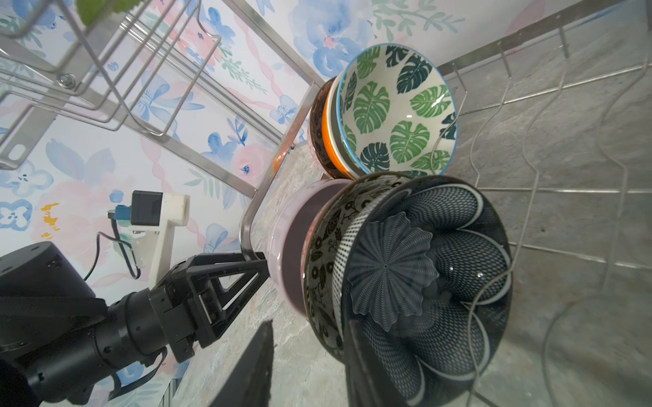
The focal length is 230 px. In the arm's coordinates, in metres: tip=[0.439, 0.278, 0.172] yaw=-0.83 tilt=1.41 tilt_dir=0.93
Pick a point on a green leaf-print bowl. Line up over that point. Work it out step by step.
Green leaf-print bowl: pixel (397, 111)
Where the gripper would land: (406, 371)
Error right in the image ≈ 0.074 m, after correcting for the viewing angle (in raw pixels, the point is left of the landing spot)
Error up in the image ≈ 0.210 m
Image right, in the arm's axes = (cos(yaw), sin(yaw)) = (cos(-0.83), sin(-0.83)) = (0.675, -0.738)
Image up, in the arm's axes = (-sin(yaw), cos(yaw)) = (0.738, 0.675)
Move = error right × image right + error up × image up = 0.074 × (0.675, -0.738) + 0.210 × (0.738, 0.675) = (0.205, 0.087) m
New position = tip + move = (0.439, 0.278) + (0.205, 0.087) = (0.644, 0.365) m
Distance to move = √(0.205² + 0.087²) = 0.223 m
Already lined up (within 0.02 m)? 0.223 ≥ 0.02, so no
